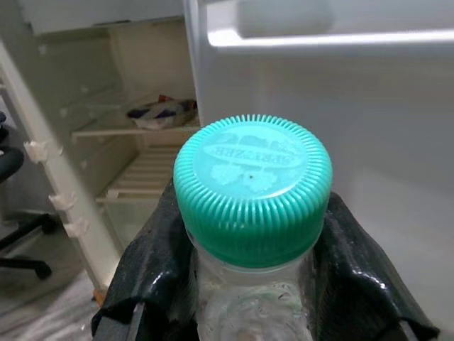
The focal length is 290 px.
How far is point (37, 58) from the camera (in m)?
0.569
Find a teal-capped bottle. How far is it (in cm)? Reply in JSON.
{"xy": [252, 174], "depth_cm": 6.0}
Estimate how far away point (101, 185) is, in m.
0.763
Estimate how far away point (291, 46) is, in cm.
21.5
